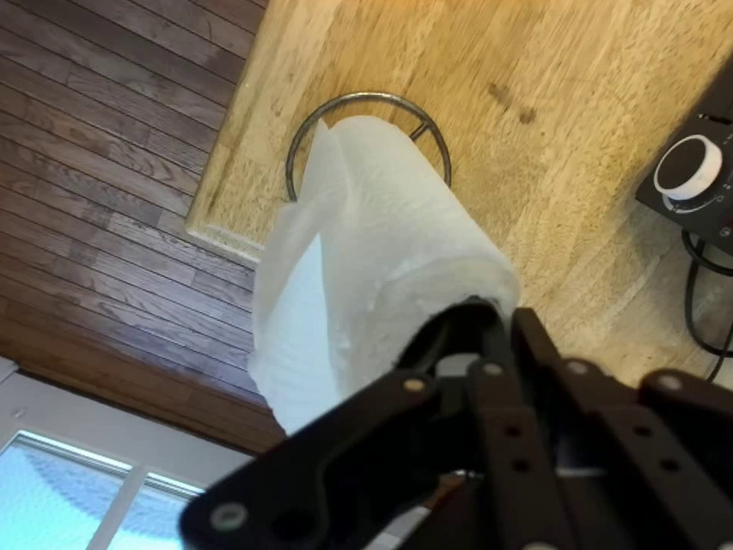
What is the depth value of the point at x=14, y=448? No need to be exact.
141 cm
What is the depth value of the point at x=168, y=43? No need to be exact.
125 cm
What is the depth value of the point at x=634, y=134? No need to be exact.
42 cm
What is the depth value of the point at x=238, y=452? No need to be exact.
166 cm
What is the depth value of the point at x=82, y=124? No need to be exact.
132 cm
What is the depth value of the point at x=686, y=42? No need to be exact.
39 cm
